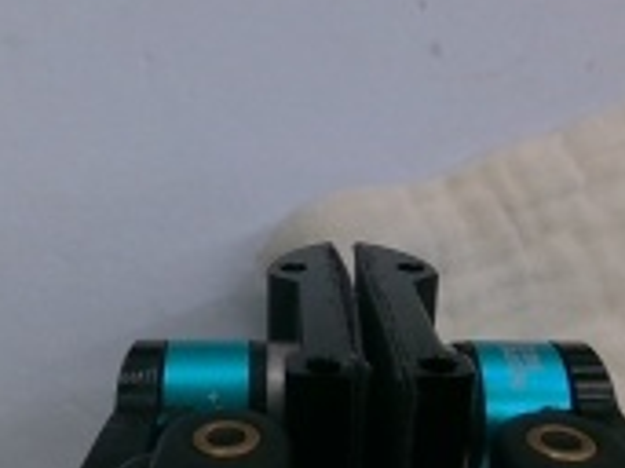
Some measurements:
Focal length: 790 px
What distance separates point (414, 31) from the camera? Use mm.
162 mm.
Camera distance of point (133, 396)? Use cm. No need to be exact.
Roughly 8 cm.
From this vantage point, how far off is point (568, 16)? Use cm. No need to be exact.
Roughly 17 cm from the viewpoint.
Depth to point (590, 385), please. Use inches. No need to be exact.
3 in from the camera.
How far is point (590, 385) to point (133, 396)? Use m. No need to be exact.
About 0.05 m, straight-line.
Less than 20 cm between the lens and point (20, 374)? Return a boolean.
True
